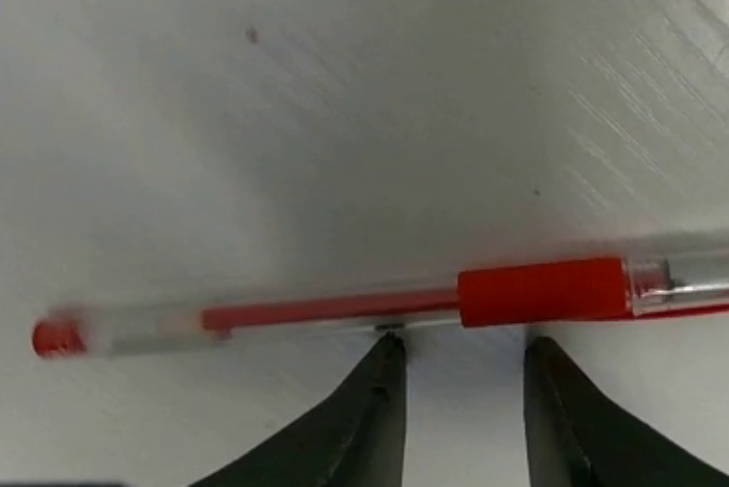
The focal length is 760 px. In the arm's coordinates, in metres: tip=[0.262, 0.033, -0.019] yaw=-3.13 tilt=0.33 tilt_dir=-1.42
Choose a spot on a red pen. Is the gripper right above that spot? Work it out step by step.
Red pen: at (608, 289)
Spot straight below the gripper: (465, 352)
Offset right in the picture ≈ 0.025 m
Offset up in the picture ≈ 0.020 m
Picture right, in the arm's axes = (cos(yaw), sin(yaw)) = (cos(-3.13), sin(-3.13)) = (-1.000, -0.012)
Picture up, in the arm's axes = (-sin(yaw), cos(yaw)) = (0.012, -1.000)
Move = offset right × picture right + offset up × picture up = 0.025 × (-1.000, -0.012) + 0.020 × (0.012, -1.000) = (-0.025, -0.020) m
Goal = tip + move = (0.262, 0.033) + (-0.025, -0.020) = (0.237, 0.013) m
Distance to move = √((-0.025)² + (-0.020)²) = 0.032 m
Lined up (within 0.02 m)? 0.032 ≥ 0.02, so no
